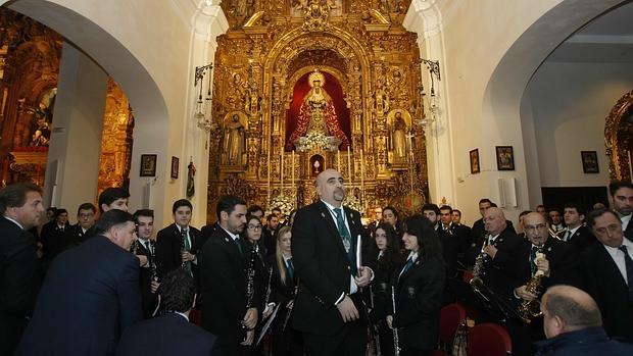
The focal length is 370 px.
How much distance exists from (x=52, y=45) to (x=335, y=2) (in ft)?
31.1

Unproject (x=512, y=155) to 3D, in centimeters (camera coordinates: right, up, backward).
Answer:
(393, 45, -750)

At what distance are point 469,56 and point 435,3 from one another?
243cm

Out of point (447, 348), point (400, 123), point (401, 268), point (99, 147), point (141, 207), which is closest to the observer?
point (401, 268)

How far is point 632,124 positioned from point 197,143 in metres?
11.2

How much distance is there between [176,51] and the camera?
8.87m

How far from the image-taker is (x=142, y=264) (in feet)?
11.1

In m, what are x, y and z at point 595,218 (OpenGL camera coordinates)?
(2.24, -0.33, -3.00)

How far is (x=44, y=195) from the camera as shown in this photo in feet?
26.6

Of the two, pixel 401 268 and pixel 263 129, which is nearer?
pixel 401 268

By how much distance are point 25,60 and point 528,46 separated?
15374 mm

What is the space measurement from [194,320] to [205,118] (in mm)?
6755

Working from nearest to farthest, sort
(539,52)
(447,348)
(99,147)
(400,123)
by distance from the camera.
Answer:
(447,348) → (539,52) → (99,147) → (400,123)

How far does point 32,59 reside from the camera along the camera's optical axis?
43.1 feet

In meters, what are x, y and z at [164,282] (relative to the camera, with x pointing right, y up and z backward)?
(-0.83, -0.57, -2.05)

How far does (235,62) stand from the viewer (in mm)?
12141

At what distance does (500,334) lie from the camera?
2.58m

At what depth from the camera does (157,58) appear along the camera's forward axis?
7875mm

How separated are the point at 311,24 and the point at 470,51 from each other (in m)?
5.63

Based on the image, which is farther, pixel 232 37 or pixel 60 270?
pixel 232 37

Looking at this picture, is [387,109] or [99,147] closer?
[99,147]

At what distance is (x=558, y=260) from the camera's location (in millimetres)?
3264

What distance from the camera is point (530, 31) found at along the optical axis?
6109 mm
